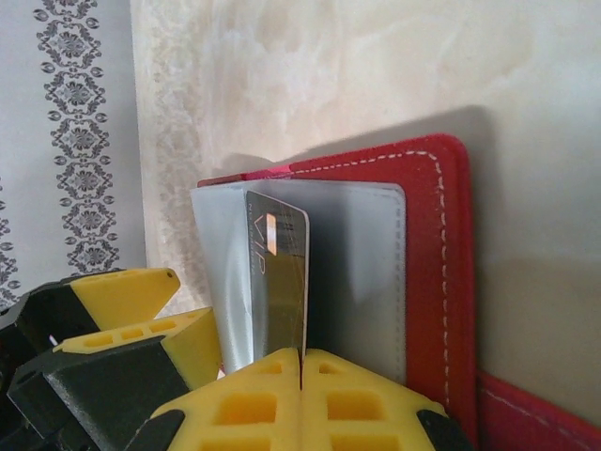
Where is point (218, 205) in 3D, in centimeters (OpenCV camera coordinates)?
(-3.0, -0.9, 13.5)

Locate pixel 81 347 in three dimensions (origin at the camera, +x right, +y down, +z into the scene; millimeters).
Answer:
(-80, 43, 133)

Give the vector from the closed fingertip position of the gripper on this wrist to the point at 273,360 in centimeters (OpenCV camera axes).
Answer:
(-0.7, -0.6, -1.0)

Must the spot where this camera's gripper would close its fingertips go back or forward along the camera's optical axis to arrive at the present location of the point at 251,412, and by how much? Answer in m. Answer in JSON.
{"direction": "back", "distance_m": 0.020}

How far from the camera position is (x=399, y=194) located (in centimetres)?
6.8

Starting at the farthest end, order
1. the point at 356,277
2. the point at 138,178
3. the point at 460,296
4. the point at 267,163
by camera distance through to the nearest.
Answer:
the point at 138,178, the point at 267,163, the point at 356,277, the point at 460,296

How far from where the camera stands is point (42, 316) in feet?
0.699

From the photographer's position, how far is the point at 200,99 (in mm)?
205

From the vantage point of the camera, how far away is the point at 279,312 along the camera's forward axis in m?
0.106

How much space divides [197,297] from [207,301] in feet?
0.092

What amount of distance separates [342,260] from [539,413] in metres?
0.045

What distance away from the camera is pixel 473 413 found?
0.061 meters

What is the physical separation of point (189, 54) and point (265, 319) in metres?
0.175

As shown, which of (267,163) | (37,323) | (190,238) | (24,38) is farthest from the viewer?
(24,38)

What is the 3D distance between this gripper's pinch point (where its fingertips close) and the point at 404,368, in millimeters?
30

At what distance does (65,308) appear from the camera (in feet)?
0.727

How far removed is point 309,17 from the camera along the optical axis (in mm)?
101

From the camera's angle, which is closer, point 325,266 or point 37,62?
point 325,266

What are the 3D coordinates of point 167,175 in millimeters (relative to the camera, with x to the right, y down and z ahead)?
(-115, -47, 318)

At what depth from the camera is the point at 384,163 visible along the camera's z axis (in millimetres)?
70

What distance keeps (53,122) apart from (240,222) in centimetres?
50.0

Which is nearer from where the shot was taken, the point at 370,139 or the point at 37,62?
the point at 370,139

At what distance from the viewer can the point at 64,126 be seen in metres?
0.499

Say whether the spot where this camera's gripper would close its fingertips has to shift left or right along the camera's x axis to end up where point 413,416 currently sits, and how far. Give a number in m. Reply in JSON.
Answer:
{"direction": "right", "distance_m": 0.018}

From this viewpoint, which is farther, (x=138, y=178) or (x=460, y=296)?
(x=138, y=178)

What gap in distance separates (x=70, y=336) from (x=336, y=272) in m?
0.209
